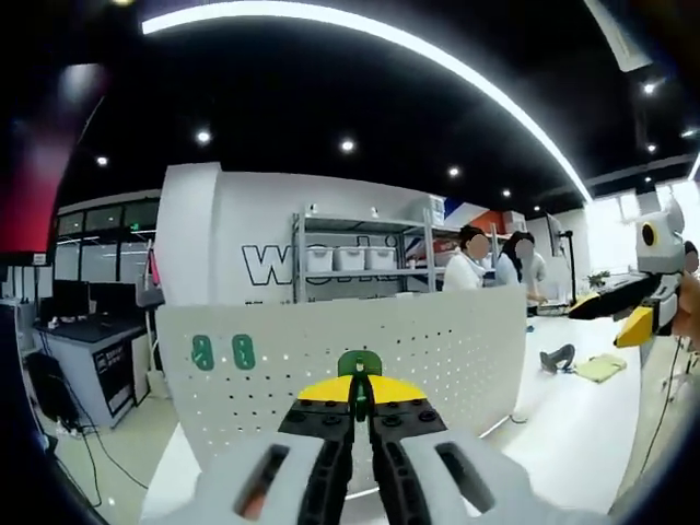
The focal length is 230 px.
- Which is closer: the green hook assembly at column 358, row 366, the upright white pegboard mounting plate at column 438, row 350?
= green hook assembly
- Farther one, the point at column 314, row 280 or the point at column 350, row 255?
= point at column 314, row 280
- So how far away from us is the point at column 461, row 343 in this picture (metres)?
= 0.4
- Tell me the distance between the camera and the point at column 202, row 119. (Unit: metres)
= 1.7
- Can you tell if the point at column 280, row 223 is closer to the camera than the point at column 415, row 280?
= yes
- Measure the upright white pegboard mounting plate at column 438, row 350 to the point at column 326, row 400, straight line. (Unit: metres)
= 0.3
